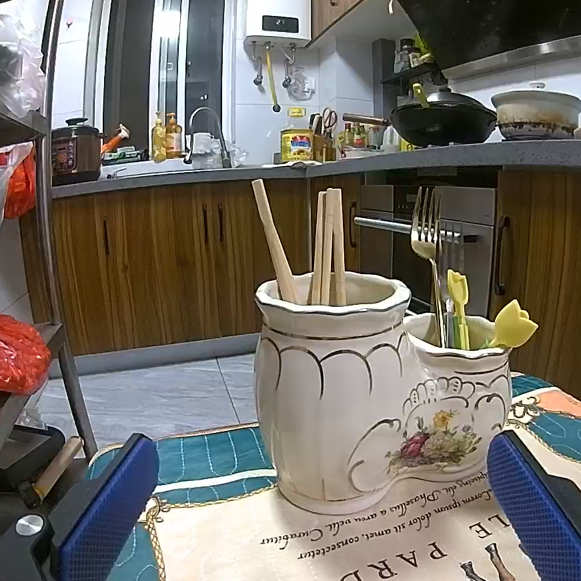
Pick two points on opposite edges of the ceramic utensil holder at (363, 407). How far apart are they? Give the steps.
True span: about 12.9 cm
Opposite edges: (370, 275), (394, 483)
Apparent span = sqrt((394 - 370)^2 + (483 - 275)^2) = 209 px
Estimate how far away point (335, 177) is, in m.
1.37
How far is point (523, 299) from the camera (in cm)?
67.7
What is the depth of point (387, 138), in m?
1.77
